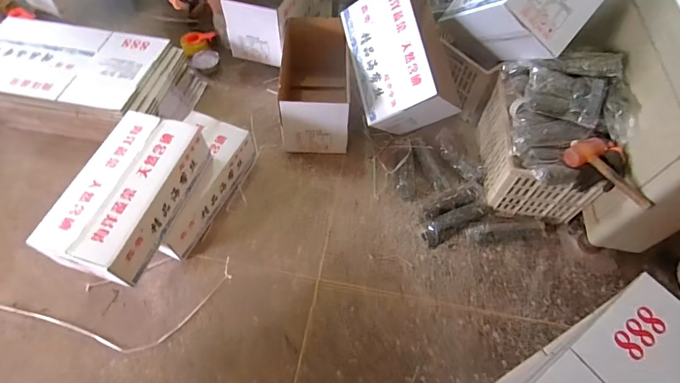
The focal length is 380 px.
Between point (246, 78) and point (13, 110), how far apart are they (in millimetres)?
1074

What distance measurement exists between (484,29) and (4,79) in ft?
6.52

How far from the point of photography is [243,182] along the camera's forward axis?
65.70 inches

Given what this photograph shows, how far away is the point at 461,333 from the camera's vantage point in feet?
4.50

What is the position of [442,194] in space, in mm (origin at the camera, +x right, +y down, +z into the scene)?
(435, 13, 1647)

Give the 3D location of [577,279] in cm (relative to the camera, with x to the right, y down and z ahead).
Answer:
(94.8, 34.9, 155.5)

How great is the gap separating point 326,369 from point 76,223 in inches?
35.67

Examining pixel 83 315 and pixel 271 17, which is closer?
pixel 83 315

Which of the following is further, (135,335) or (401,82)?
(401,82)

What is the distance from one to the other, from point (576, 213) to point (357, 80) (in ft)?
3.51

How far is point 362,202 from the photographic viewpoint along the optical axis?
5.411 ft

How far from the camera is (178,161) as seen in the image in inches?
50.05

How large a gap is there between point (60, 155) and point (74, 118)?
195mm

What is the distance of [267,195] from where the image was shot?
1634 millimetres

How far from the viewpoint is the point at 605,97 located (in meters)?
1.38

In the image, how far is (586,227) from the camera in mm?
1578

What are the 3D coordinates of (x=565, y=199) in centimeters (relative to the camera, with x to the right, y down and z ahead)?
(89.0, 3.0, 153.1)

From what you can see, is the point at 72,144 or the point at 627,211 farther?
the point at 72,144

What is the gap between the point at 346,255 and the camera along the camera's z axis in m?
1.51

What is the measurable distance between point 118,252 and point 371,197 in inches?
38.24

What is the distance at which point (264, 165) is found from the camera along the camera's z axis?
5.660ft
